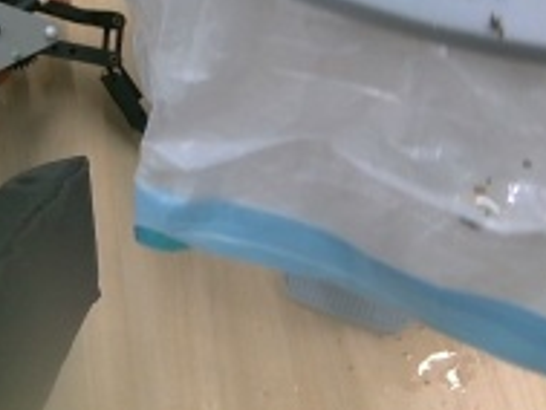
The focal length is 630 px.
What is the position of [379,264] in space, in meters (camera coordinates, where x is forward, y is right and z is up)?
(0.172, 0.029, -0.016)

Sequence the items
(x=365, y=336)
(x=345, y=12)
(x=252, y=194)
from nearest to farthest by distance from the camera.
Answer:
1. (x=345, y=12)
2. (x=252, y=194)
3. (x=365, y=336)

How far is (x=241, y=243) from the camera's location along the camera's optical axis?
0.638 ft

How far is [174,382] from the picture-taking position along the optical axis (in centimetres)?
33.2

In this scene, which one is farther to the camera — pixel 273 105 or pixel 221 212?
pixel 221 212

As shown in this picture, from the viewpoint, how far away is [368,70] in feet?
0.454

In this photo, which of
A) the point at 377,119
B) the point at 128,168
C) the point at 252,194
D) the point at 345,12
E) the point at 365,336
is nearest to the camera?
the point at 345,12

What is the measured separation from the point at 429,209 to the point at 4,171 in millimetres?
310

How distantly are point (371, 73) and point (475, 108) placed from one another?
2.4 cm

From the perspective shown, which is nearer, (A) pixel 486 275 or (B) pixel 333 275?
(A) pixel 486 275

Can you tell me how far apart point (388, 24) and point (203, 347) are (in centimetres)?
25.2

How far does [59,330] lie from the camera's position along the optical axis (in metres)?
0.086

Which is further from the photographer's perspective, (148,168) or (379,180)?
(148,168)

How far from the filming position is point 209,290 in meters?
0.350

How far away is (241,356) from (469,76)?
0.241 m

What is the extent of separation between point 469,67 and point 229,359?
24.5 cm

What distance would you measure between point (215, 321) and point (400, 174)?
8.48 inches

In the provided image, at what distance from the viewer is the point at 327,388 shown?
1.075 ft

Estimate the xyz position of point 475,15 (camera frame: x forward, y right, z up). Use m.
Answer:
(0.114, 0.038, 0.035)

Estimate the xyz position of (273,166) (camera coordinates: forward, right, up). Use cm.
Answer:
(17.0, 0.0, 1.1)

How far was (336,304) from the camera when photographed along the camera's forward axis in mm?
312

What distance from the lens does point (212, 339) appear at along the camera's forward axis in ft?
1.114

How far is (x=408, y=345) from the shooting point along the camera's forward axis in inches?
13.11
